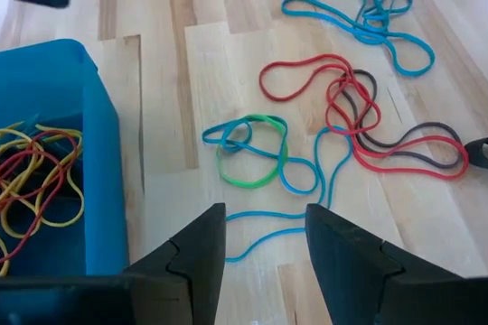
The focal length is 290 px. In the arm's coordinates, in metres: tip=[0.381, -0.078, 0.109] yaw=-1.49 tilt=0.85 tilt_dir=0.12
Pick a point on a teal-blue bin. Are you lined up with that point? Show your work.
Teal-blue bin: pixel (33, 84)
Where the gripper would land if it went straight down: (261, 264)
Offset right in the image ≈ -0.165 m
Offset up in the image ≈ 0.119 m
Image right, in the arm's axes = (cos(yaw), sin(yaw)) = (cos(-1.49), sin(-1.49)) = (0.081, -0.997)
Image up, in the arm's axes = (-sin(yaw), cos(yaw)) = (0.997, 0.081)
Move = offset right * image right + offset up * image up = -0.165 * (0.081, -0.997) + 0.119 * (0.997, 0.081) = (0.105, 0.174) m
Goal = tip + move = (0.381, -0.078) + (0.105, 0.174) = (0.486, 0.096) m
Length of the move = sqrt(0.105^2 + 0.174^2) = 0.203 m
Lined up (within 0.02 m)? 0.203 >= 0.02, so no
